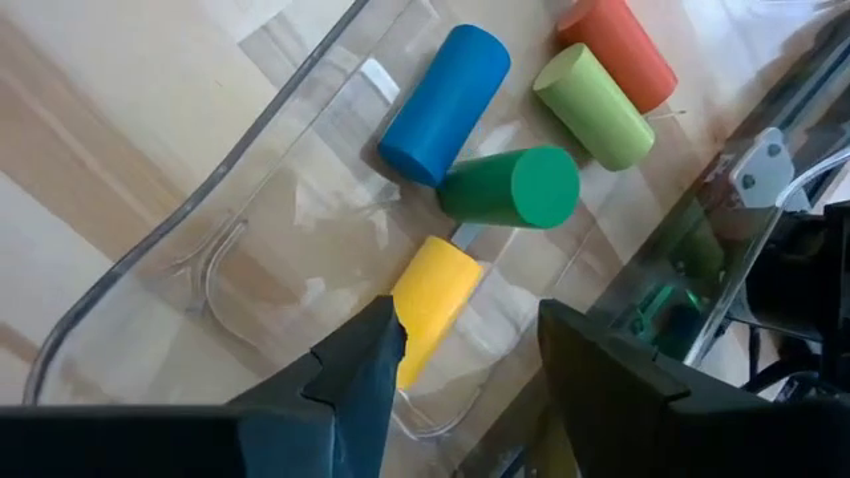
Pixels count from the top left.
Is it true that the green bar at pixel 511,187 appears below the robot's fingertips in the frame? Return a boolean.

False.

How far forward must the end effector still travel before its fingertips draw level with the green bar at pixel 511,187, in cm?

4.6 cm.

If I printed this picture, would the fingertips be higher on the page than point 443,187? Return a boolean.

False.

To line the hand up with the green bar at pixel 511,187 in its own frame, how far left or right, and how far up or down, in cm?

Right 1.6 cm, then up 2.1 cm.

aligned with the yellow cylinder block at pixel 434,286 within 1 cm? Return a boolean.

False

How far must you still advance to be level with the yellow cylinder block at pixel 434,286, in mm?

65 mm.

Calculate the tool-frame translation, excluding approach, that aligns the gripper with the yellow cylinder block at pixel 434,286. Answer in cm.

Left 1.0 cm, then down 2.4 cm.

